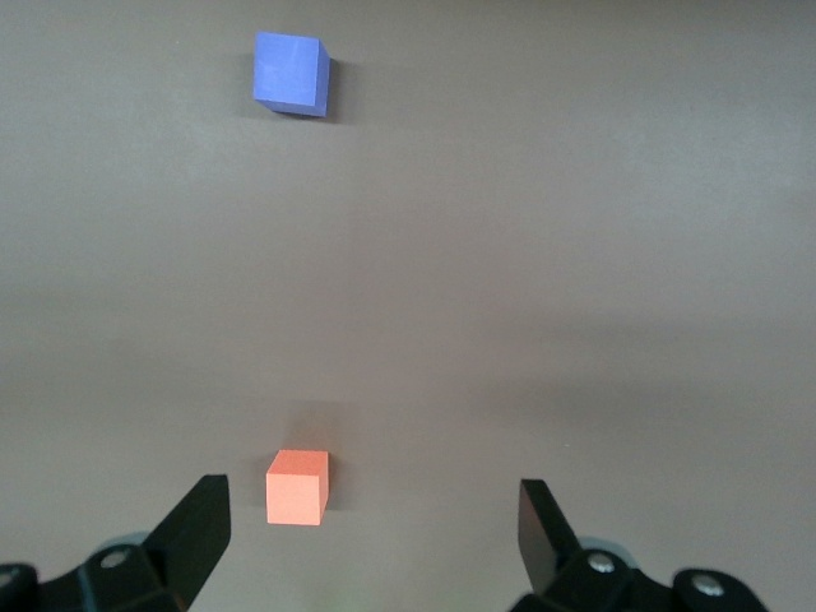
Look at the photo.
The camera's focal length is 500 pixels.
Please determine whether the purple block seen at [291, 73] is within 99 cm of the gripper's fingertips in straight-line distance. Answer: Yes.
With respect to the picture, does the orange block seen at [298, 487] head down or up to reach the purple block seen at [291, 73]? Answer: Up.
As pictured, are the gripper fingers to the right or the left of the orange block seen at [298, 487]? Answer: Right.
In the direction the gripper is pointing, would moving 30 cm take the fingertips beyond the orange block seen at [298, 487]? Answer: No.
